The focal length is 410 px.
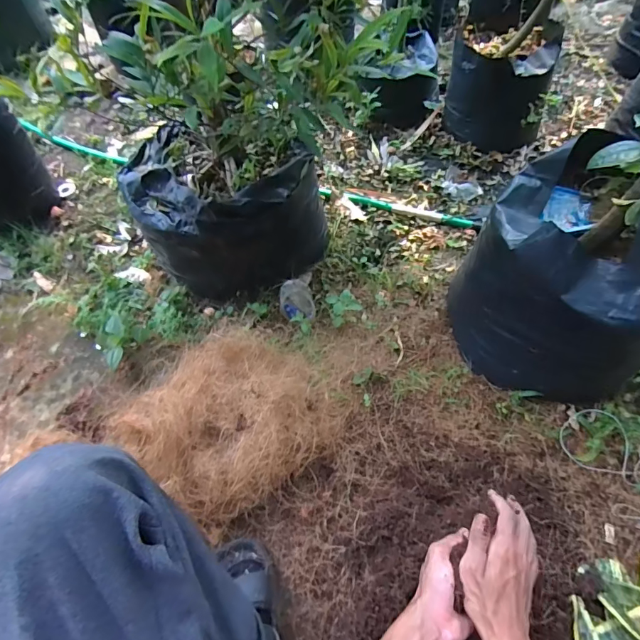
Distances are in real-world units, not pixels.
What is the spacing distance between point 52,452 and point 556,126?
1.524m

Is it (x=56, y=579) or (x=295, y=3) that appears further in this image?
(x=295, y=3)

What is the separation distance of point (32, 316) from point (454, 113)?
1.224 metres

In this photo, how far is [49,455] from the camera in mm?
285

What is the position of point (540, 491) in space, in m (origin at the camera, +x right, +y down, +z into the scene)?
(0.319, 0.248, 0.587)

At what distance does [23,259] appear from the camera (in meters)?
1.023

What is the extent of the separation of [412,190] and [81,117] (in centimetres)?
122.8

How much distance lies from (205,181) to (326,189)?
406 mm

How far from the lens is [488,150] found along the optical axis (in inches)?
46.78

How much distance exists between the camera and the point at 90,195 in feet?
3.926

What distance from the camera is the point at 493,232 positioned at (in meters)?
0.636

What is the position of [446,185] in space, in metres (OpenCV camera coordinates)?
(0.347, -0.367, 1.112)

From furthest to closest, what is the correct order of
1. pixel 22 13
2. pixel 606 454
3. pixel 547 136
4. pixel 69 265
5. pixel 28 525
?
1. pixel 22 13
2. pixel 547 136
3. pixel 69 265
4. pixel 606 454
5. pixel 28 525

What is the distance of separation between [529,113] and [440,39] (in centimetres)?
82.1

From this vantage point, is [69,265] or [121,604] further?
[69,265]

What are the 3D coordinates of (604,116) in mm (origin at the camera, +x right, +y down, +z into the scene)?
(900, -646, 1288)

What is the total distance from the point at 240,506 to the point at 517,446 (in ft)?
1.460

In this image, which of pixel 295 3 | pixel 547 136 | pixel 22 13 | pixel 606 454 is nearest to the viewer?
pixel 606 454

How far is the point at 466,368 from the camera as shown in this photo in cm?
75.9

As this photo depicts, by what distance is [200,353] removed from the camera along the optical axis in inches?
26.39

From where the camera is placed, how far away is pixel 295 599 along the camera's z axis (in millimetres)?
567

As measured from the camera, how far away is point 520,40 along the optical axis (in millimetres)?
1073
